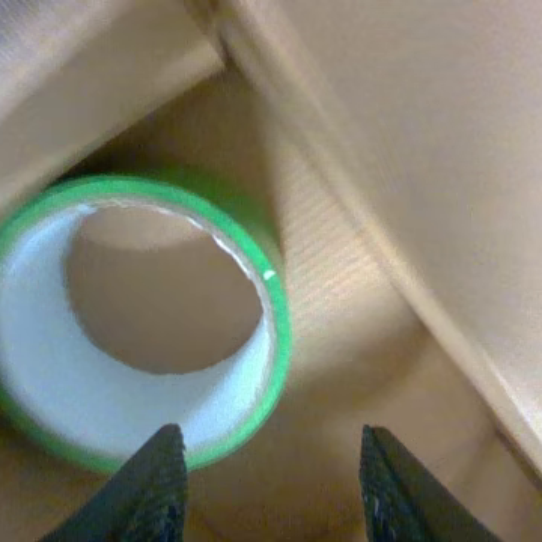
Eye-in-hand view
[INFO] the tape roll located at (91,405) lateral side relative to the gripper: left
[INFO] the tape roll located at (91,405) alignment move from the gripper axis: left by 2.4 inches and down by 1.5 inches
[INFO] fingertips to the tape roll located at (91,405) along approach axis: 2.2 inches
